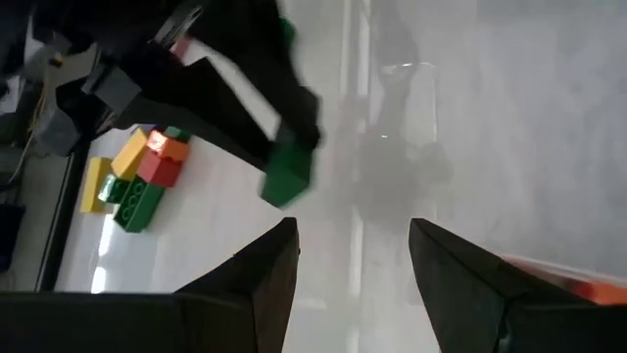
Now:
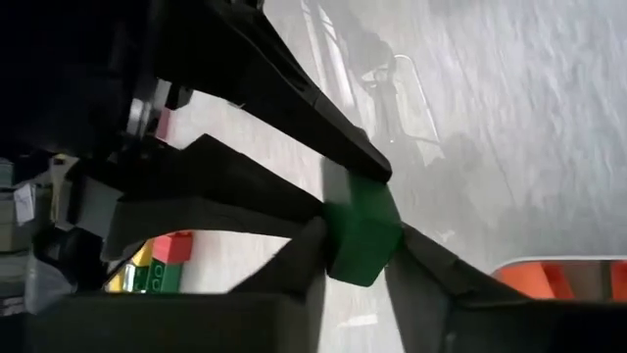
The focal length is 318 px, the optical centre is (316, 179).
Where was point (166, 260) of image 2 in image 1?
[149, 180]
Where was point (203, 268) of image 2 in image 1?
[184, 199]
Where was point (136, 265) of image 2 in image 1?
[117, 176]
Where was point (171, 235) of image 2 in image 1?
[161, 156]
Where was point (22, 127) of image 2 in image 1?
moved
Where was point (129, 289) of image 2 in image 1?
[104, 198]
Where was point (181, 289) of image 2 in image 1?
[156, 213]
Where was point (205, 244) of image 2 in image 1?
[192, 176]
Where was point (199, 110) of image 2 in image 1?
hidden
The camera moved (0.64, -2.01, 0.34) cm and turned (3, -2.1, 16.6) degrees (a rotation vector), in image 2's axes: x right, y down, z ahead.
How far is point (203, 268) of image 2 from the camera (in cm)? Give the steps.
Same point in image 1: (184, 199)
Lens distortion: small
Without the rotation = (184, 199) rotated by (-3, 2.1, -16.6) degrees = (210, 250)
Disparity in y = 250 - 268 = -18 px
Pixels from centre = 250 - 179 = 71 px
Depth = (focal length * move down - pixels from centre * move ahead) / disparity = (318 * (-2.01) - 71 * 0.34) / (-18) = (-639.18 - 24.14) / (-18) = -663.32 / (-18) = 36.9 cm
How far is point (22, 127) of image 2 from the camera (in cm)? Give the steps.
Same point in image 1: it moved, so can't triangulate
Depth: about 8.5 cm
